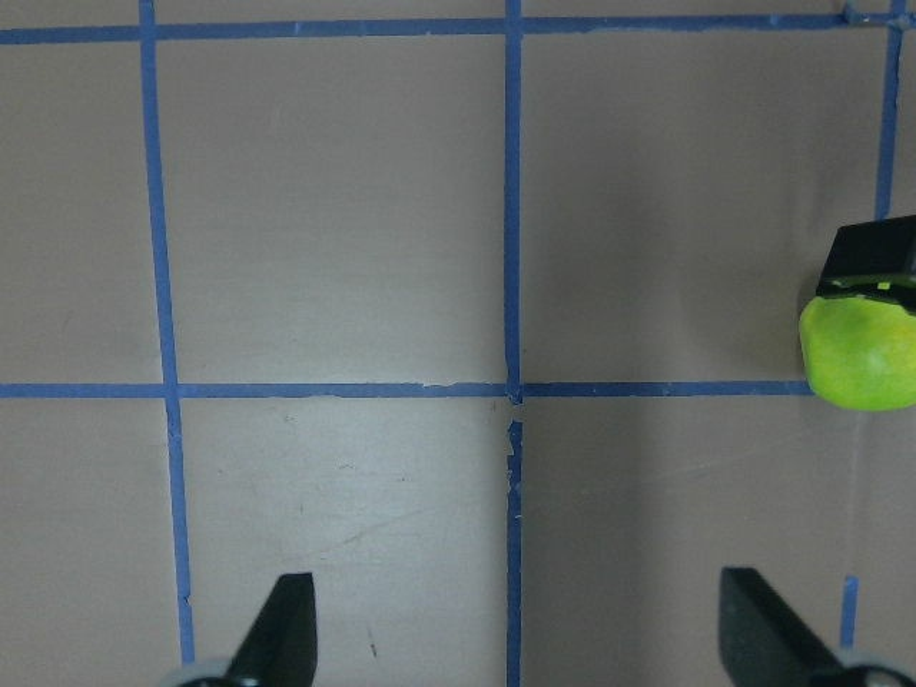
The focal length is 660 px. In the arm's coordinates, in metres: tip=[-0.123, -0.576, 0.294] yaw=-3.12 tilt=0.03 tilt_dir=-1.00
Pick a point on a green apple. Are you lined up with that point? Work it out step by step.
Green apple: pixel (856, 339)
Spot straight below the gripper: (490, 391)
Gap right in the picture: about 0.214 m
Gap up in the picture: about 0.036 m
Picture right, in the arm's axes = (cos(yaw), sin(yaw)) = (cos(-3.12), sin(-3.12)) = (-1.000, -0.022)
Picture up, in the arm's axes = (-sin(yaw), cos(yaw)) = (0.022, -1.000)
Move = gap right * picture right + gap up * picture up = 0.214 * (-1.000, -0.022) + 0.036 * (0.022, -1.000) = (-0.213, -0.041) m
Target = tip + move = (-0.123, -0.576) + (-0.213, -0.041) = (-0.336, -0.617) m
Distance to move = sqrt((-0.213)^2 + (-0.041)^2) = 0.217 m
Lined up (within 0.02 m)? 0.217 >= 0.02, so no
